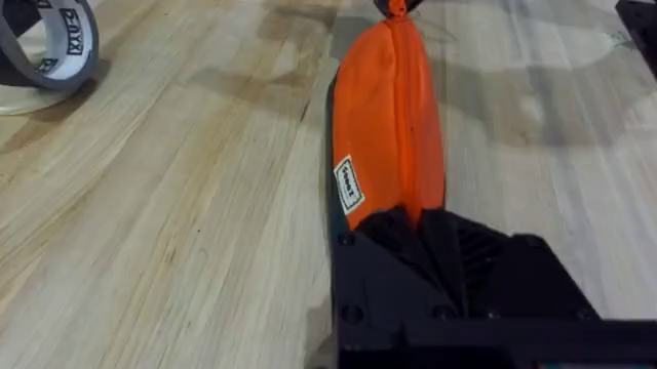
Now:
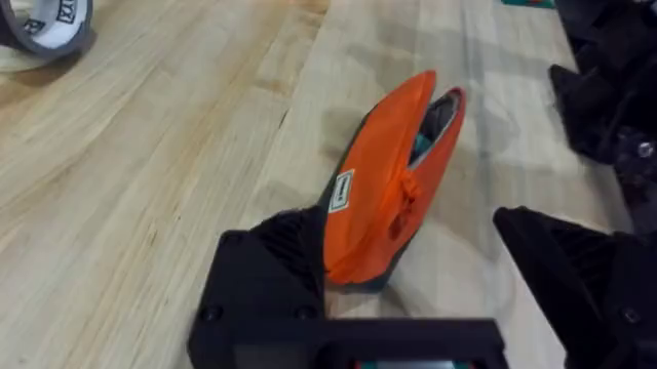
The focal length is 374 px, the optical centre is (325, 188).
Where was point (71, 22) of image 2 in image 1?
[80, 53]
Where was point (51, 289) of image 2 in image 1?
[69, 322]
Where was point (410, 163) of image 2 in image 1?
moved
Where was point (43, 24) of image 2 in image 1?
[56, 60]
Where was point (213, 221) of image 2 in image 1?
[235, 229]
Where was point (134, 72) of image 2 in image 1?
[148, 91]
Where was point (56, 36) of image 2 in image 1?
[68, 69]
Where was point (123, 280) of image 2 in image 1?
[142, 304]
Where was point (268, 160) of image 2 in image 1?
[291, 156]
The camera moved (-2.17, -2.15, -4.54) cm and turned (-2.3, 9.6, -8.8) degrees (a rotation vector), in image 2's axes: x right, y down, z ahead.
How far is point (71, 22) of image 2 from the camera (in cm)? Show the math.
In image 1: (80, 53)
Lens distortion: small
Without the rotation = (80, 53) rotated by (2.3, -9.6, 8.8) degrees = (3, -31)
Shift in x = 3 − 71 = -68 px
Pixels from centre = 3 − 325 = -322 px
Depth = (focal length × move right − pixels from centre × move ahead) ÷ shift = (374 × (-2.17) − (-322) × (-4.54)) ÷ (-68) = (-811.58 − 1461.88) ÷ (-68) = -2273.46 ÷ (-68) = 33.4 cm
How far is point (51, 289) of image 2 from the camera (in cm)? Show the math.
In image 1: (69, 322)
Lens distortion: small
Without the rotation = (69, 322) rotated by (2.3, -9.6, 8.8) degrees = (-52, 273)
Shift in x = -52 − 51 = -103 px
Pixels from centre = -52 − 325 = -377 px
Depth = (focal length × move right − pixels from centre × move ahead) ÷ shift = (374 × (-2.17) − (-377) × (-4.54)) ÷ (-103) = (-811.58 − 1711.58) ÷ (-103) = -2523.16 ÷ (-103) = 24.5 cm
